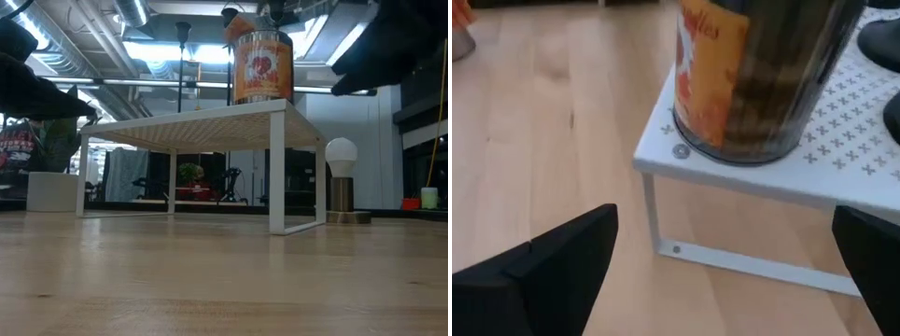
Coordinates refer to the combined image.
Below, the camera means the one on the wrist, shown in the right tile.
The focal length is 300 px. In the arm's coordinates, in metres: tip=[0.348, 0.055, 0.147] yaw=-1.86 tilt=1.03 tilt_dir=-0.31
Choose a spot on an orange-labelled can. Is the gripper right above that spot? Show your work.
Orange-labelled can: pixel (763, 76)
Spot straight below the gripper: (705, 317)
Offset right in the picture ≈ 0.011 m
Offset up in the picture ≈ 0.046 m
Picture right, in the arm's axes = (cos(yaw), sin(yaw)) = (cos(-1.86), sin(-1.86)) = (-0.285, -0.958)
Picture up, in the arm's axes = (-sin(yaw), cos(yaw)) = (0.958, -0.285)
Move = offset right × picture right + offset up × picture up = 0.011 × (-0.285, -0.958) + 0.046 × (0.958, -0.285) = (0.041, -0.024) m
New position = tip + move = (0.348, 0.055) + (0.041, -0.024) = (0.389, 0.031) m
Length of the move = √(0.041² + (-0.024)²) = 0.048 m
Lined up (within 0.02 m)? 0.048 ≥ 0.02, so no
